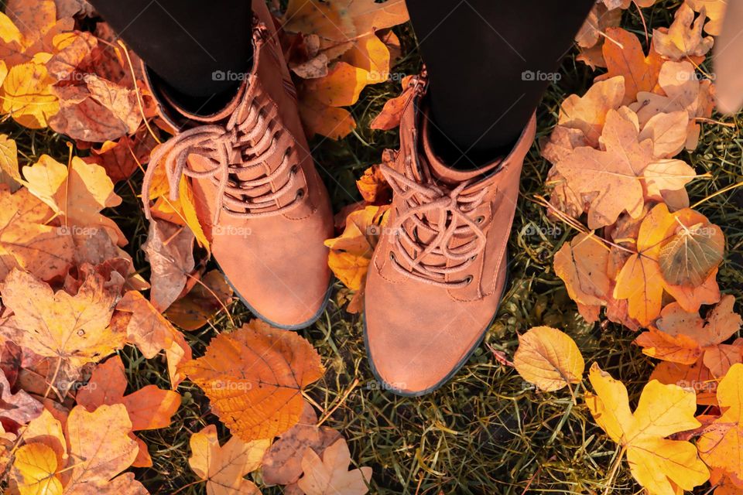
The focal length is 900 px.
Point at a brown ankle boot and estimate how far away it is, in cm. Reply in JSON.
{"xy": [436, 257], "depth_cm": 61.1}
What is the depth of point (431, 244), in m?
0.601
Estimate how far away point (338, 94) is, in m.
0.699
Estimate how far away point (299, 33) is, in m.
0.696
